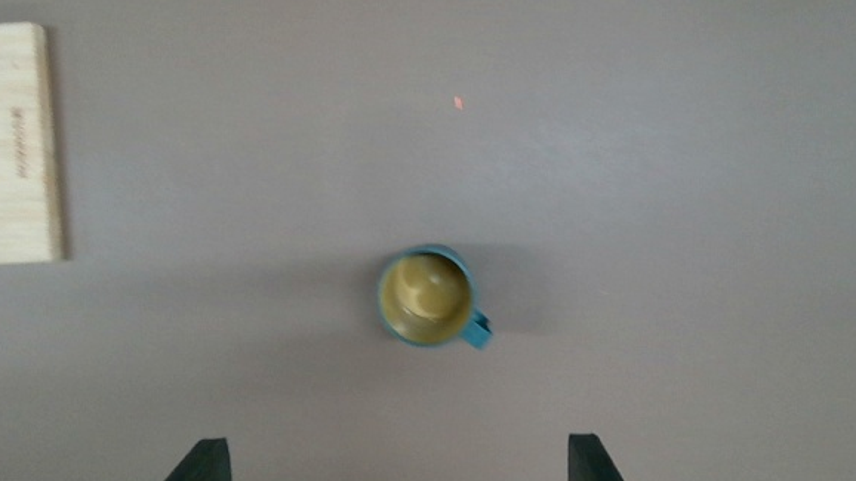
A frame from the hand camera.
1. Would the cup remain out ahead of the end effector after it moves 200 mm forward? Format: JSON
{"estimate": true}
2. what sideways move puts the gripper in line with the cup, in millimeters? Format: JSON Use signs: + is right.
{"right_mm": 3}
